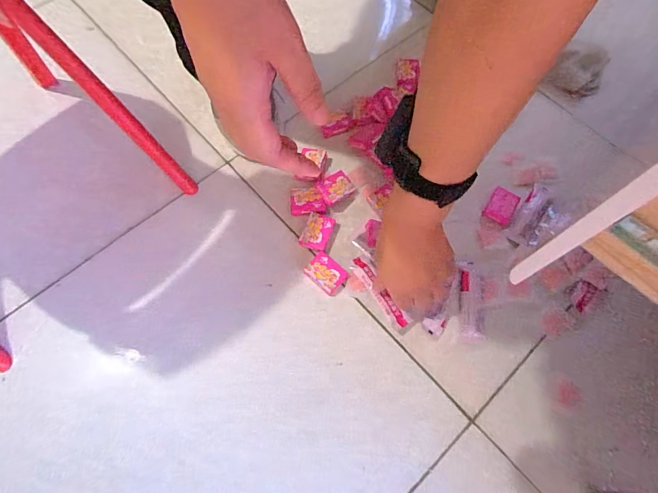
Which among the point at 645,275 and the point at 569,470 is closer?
the point at 645,275

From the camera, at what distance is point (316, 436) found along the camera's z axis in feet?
1.508

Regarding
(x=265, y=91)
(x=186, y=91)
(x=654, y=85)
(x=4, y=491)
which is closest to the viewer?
(x=265, y=91)

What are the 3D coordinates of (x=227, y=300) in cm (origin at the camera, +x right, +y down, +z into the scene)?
(-14.3, 7.6, 52.5)

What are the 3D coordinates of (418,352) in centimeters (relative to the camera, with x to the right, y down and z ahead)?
(11.8, 14.0, 49.5)

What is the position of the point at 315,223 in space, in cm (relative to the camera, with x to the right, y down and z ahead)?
(-2.0, -3.2, 53.4)

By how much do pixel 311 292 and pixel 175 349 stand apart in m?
0.195

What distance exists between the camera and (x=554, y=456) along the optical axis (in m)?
0.448

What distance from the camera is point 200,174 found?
582 mm

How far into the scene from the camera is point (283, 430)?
0.461 meters

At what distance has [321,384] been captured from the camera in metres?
0.482

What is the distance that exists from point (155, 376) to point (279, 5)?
1.479 ft

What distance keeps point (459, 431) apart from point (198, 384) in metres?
0.334

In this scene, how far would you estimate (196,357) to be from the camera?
0.493m

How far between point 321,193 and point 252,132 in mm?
312

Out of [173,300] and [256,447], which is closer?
[256,447]

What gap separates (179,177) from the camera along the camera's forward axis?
0.540 m

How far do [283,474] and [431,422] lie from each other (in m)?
0.191

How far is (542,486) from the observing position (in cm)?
44.0

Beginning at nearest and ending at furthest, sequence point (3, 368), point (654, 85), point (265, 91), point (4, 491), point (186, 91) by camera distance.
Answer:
point (265, 91)
point (4, 491)
point (3, 368)
point (186, 91)
point (654, 85)

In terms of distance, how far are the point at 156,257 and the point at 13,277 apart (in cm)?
18.5

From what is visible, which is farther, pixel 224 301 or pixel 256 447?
pixel 224 301

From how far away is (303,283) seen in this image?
526 mm
